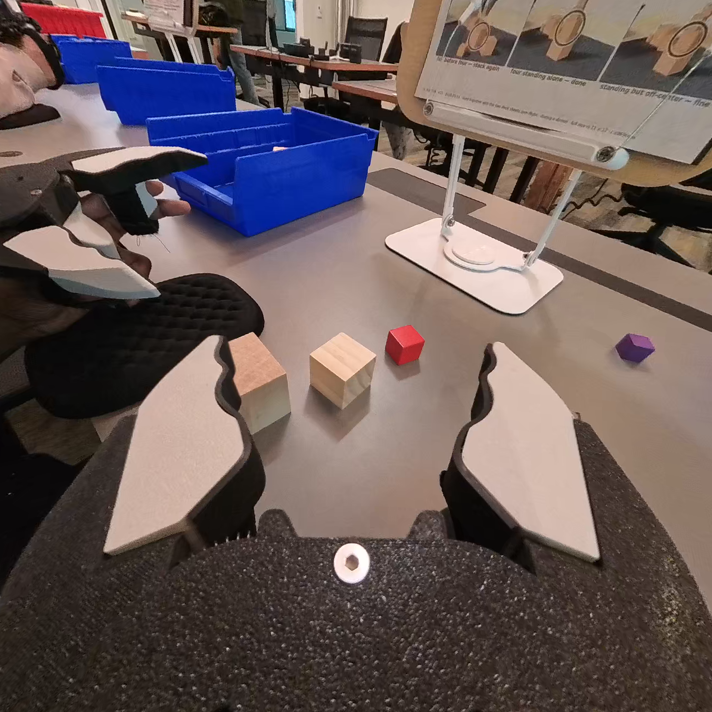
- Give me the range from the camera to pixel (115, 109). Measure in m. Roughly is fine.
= 0.69
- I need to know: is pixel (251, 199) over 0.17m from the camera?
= yes
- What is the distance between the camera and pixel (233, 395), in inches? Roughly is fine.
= 4
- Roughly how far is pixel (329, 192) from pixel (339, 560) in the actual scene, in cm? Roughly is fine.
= 54
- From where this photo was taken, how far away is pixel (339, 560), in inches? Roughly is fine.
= 2
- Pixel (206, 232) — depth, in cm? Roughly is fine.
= 43
